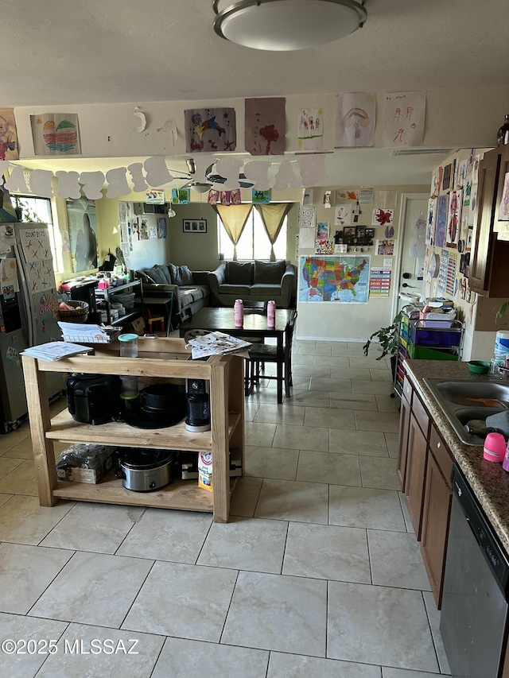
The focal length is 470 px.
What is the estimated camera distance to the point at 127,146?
244 centimetres

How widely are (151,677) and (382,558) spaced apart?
116 cm

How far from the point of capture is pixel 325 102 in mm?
2264

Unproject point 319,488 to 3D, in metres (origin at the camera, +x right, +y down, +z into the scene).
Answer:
(0.40, 0.91, 2.84)

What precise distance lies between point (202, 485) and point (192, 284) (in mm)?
6635

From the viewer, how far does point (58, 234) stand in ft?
18.5

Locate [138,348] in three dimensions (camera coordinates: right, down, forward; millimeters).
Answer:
(-684, 56, 2754)

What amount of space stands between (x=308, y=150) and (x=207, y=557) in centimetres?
204

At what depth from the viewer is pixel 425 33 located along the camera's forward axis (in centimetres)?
158

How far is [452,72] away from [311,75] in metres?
0.60

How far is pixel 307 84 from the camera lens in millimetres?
2123

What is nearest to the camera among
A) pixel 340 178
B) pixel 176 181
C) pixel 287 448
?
pixel 287 448

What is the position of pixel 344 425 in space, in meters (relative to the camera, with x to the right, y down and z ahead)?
(0.72, 0.69, 3.73)

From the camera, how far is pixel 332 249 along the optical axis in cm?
606

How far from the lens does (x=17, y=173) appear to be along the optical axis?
2523 millimetres

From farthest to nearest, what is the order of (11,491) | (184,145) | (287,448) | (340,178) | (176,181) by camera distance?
(176,181) > (340,178) > (287,448) > (11,491) > (184,145)

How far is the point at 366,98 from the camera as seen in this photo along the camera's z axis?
223cm

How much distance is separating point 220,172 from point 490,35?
1296 millimetres

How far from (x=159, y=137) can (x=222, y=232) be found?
7587 mm

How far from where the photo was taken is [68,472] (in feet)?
8.96

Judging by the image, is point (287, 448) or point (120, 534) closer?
point (120, 534)

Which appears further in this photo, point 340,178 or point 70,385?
point 340,178

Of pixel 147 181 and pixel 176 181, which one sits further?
pixel 176 181
